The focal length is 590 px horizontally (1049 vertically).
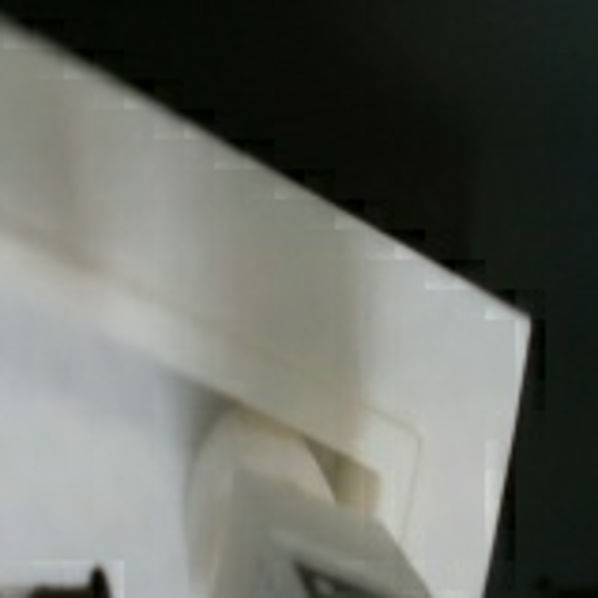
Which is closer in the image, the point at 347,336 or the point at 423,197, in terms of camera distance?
the point at 347,336

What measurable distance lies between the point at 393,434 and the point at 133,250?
5.7cm

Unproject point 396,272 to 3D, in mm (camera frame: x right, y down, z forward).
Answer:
(20, -3, 124)

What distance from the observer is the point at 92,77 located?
0.109 meters

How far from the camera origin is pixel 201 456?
13.9cm

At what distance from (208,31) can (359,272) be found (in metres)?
0.050

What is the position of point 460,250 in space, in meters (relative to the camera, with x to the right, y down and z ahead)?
(0.042, -0.007, 0.156)

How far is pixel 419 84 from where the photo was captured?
151mm

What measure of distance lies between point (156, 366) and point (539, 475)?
0.104 meters

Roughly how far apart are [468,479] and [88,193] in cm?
8.5

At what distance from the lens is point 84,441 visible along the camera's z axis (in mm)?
139

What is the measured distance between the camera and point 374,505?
0.414 feet

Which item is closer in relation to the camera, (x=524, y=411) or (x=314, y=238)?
(x=314, y=238)

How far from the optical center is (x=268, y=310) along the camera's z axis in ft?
0.390

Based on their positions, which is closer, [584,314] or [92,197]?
[92,197]

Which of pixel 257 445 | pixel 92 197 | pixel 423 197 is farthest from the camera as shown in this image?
pixel 423 197

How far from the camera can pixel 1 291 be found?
133 millimetres

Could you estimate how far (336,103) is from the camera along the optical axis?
147mm

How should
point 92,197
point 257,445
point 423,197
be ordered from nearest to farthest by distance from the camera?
point 92,197 → point 257,445 → point 423,197

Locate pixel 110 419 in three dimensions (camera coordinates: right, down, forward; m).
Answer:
(-0.045, 0.016, 0.140)

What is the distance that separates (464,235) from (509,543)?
0.050 meters

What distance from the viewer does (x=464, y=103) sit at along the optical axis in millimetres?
154

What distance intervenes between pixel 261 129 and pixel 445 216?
49 mm
